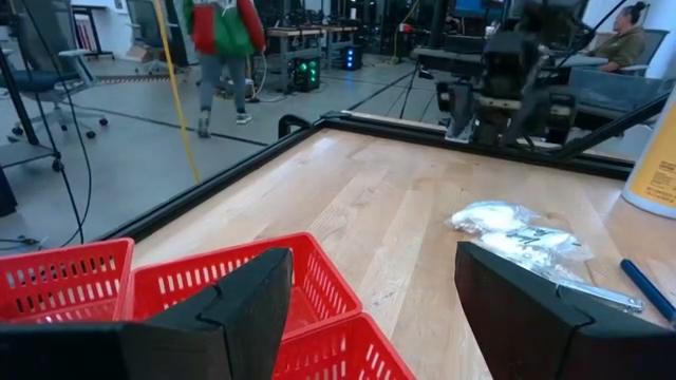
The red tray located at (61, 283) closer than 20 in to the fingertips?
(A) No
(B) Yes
(B) Yes

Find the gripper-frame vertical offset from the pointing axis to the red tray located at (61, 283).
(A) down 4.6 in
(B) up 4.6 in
(A) down 4.6 in

